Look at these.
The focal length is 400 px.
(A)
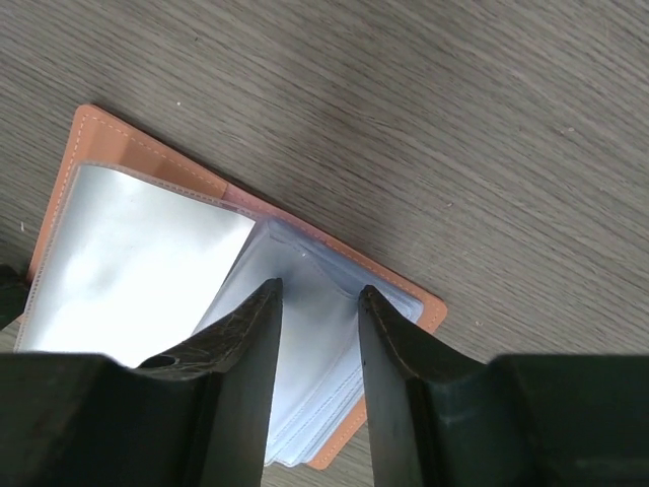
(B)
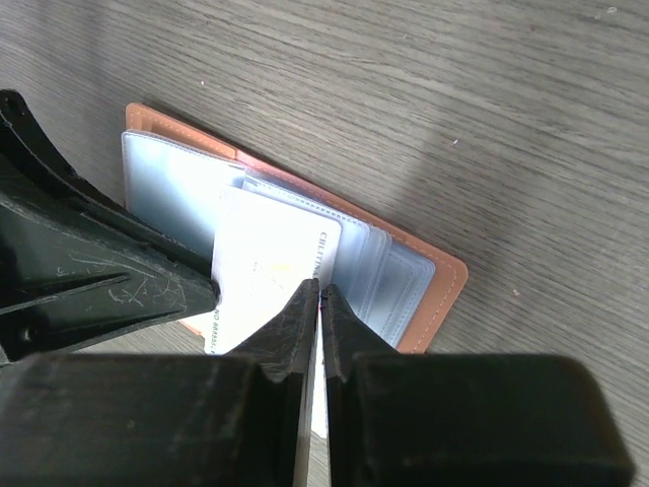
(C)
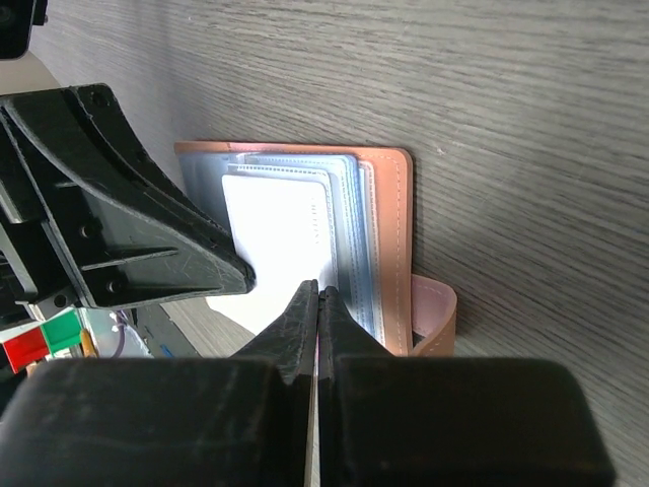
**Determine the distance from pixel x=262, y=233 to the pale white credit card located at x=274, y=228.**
0.009 metres

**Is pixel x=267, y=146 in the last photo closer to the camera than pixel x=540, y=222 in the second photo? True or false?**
false

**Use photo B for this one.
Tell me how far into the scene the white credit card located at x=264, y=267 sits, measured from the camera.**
0.162 metres

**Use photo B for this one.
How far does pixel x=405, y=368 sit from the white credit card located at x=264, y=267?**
0.132 metres

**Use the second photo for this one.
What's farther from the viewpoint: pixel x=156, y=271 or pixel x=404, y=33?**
pixel x=156, y=271

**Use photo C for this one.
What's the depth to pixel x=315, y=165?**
0.136 metres

